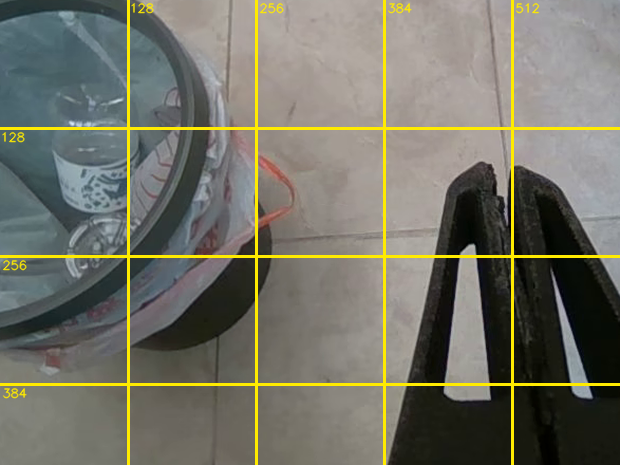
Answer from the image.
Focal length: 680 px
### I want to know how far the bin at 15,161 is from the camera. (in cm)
around 58.7 cm

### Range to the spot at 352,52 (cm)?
around 76.5 cm

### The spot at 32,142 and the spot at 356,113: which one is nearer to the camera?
the spot at 32,142

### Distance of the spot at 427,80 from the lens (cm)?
around 73.6 cm

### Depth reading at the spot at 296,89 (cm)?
around 76.7 cm

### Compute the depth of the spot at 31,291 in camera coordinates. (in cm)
around 49.4 cm

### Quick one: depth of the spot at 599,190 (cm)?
around 66.5 cm

